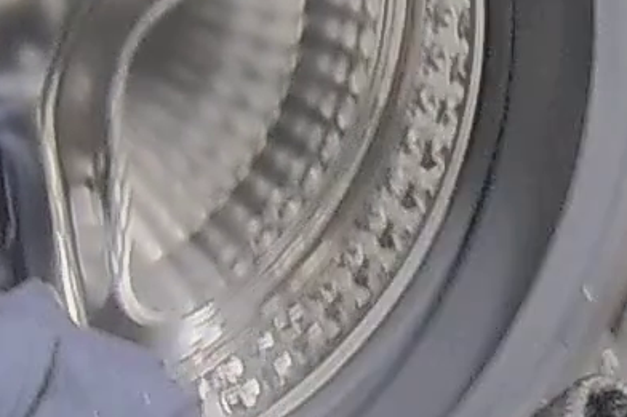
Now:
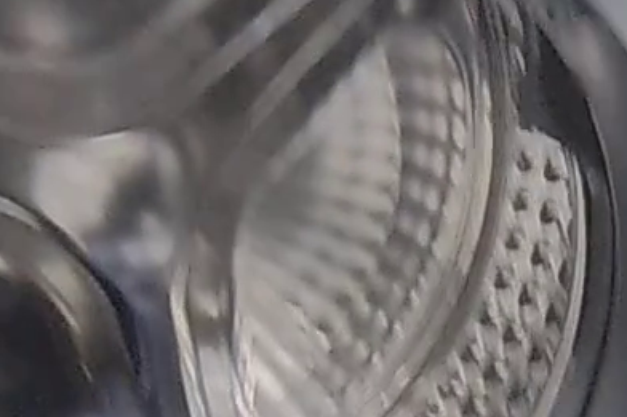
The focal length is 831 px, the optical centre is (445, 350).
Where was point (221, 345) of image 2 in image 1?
[96, 193]
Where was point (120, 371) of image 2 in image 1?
out of view
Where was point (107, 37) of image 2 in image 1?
out of view
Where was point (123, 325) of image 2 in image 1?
out of view
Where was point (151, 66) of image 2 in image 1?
out of view
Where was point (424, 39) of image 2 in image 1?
out of view
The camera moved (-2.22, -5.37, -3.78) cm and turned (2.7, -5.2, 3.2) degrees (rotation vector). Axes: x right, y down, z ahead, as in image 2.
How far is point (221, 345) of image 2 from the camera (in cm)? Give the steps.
In image 1: (96, 193)
Lens distortion: too large to triangulate
Depth by eye ≈ 49.8 cm
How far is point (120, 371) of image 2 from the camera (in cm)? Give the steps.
In image 1: out of view, so can't triangulate
Depth by eye ≈ 46.8 cm
